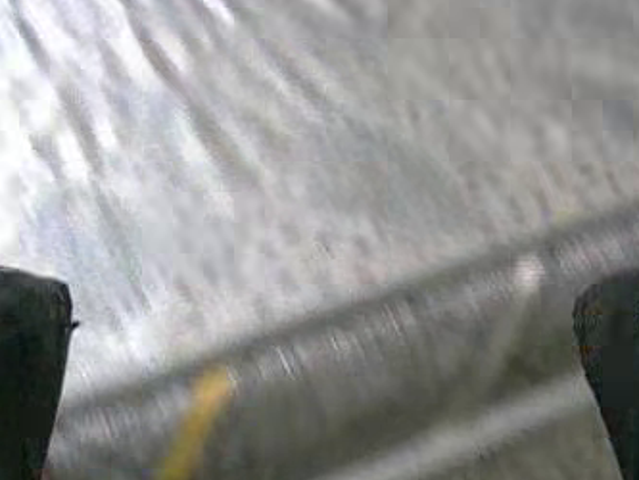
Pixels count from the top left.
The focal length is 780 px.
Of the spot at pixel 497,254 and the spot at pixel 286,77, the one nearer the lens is the spot at pixel 497,254.
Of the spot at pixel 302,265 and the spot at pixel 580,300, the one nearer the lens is the spot at pixel 580,300.
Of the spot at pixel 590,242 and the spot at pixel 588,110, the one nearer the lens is the spot at pixel 590,242.
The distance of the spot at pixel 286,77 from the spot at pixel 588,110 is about 6.7 inches.
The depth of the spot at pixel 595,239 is 13.8 inches.
